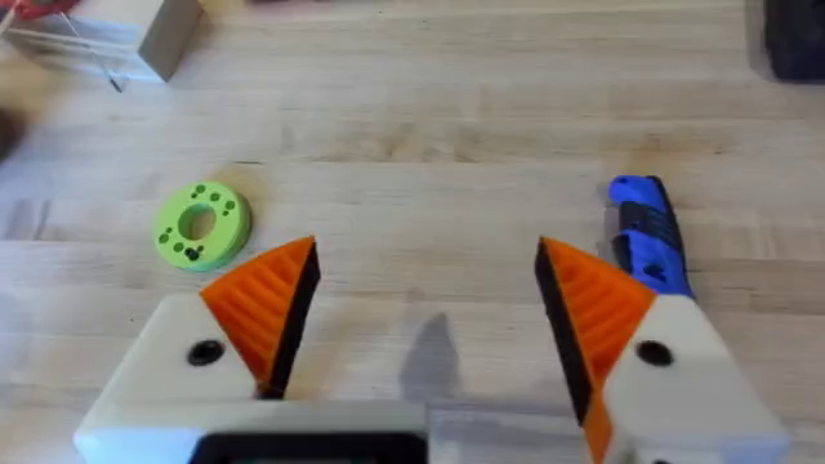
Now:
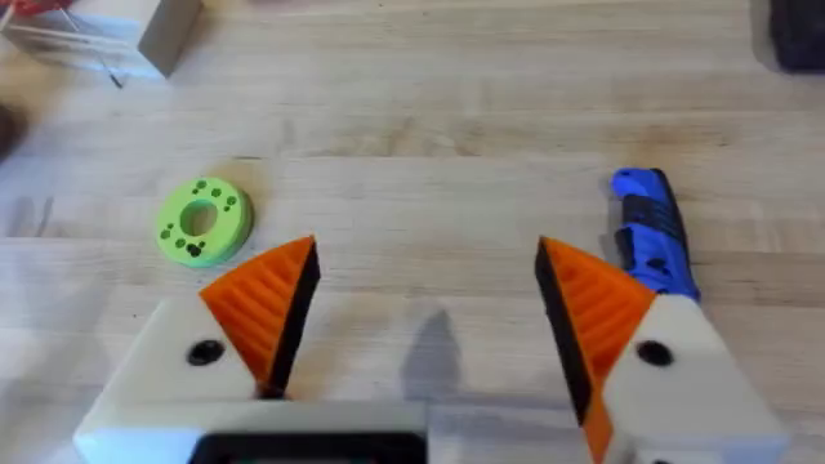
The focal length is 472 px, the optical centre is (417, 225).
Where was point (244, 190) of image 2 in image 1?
[243, 194]
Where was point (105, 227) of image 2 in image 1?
[102, 230]
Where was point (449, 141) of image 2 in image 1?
[447, 147]
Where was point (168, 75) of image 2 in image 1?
[168, 79]
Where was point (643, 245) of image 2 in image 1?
[640, 252]
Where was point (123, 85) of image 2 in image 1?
[122, 89]
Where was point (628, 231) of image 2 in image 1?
[625, 238]
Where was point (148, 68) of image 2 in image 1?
[148, 73]
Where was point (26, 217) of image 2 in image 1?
[24, 220]
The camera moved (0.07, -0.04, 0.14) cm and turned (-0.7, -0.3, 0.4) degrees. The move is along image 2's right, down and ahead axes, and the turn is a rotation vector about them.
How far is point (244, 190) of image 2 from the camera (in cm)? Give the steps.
Match in image 1: (243, 194)
Lens distortion: small
Corrected for the turn = (243, 194) rotated by (0.7, 0.3, -0.4) degrees = (245, 189)
Parallax in x = 245 - 244 = 1 px, too small to triangulate
Estimated depth ≈ 47.5 cm
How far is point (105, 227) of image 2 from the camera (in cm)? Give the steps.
Match in image 1: (102, 230)
Lens distortion: small
Corrected for the turn = (102, 230) rotated by (0.7, 0.3, -0.4) degrees = (106, 226)
Parallax in x = 106 - 105 = 1 px, too small to triangulate
Estimated depth ≈ 48.0 cm
